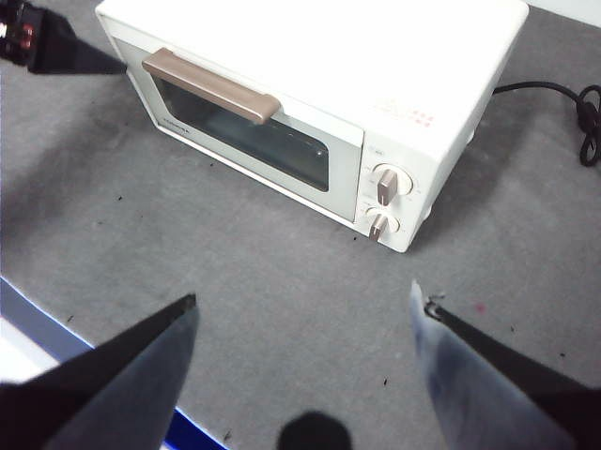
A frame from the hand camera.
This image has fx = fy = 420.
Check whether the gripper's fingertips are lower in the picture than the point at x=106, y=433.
no
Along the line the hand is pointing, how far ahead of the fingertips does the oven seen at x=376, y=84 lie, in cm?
24.8 centimetres
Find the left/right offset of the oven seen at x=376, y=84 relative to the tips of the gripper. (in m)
right: 0.056 metres
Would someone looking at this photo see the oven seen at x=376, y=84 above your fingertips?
yes
